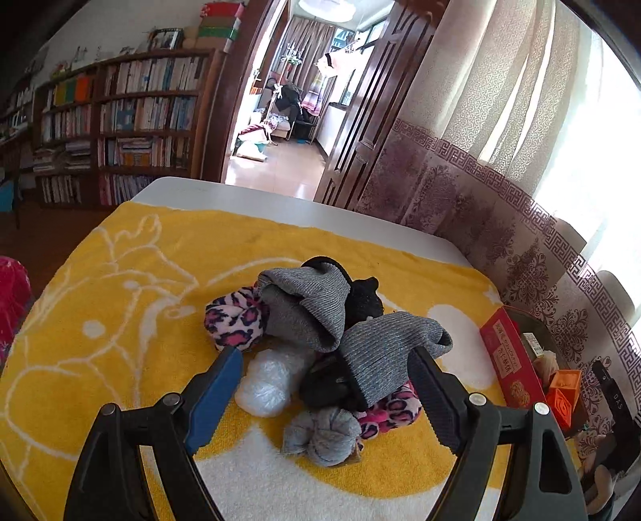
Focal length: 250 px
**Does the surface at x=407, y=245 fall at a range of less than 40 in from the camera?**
yes

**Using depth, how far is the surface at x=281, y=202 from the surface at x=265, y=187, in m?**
1.947 m

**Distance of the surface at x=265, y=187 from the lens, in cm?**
220.0 cm

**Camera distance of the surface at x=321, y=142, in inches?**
150.2 in

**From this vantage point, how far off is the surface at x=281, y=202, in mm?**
468 mm

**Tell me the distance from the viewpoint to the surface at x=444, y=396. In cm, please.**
7.3 cm

